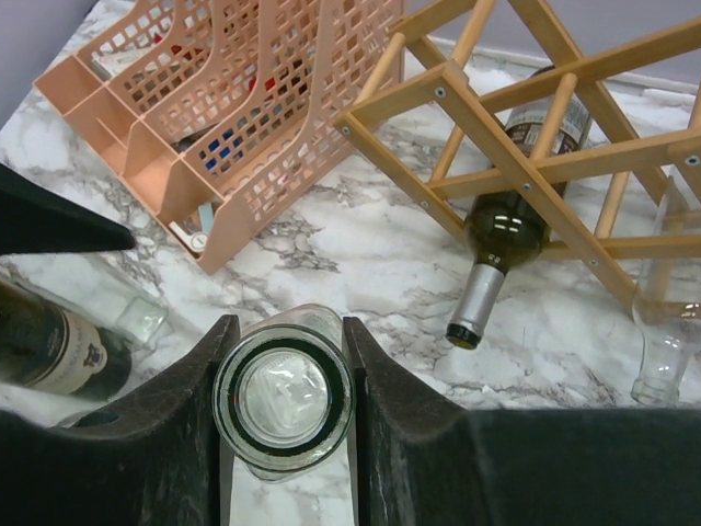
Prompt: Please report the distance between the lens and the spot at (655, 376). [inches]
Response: 15.1 inches

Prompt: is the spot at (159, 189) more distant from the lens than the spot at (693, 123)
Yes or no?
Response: yes

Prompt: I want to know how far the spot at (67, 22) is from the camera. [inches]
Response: 29.5 inches

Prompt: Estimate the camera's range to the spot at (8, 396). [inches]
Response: 19.3 inches

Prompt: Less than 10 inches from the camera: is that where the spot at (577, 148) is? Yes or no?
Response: no

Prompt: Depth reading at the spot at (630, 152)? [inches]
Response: 12.2 inches

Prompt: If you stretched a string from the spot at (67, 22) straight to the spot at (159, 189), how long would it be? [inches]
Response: 17.3 inches

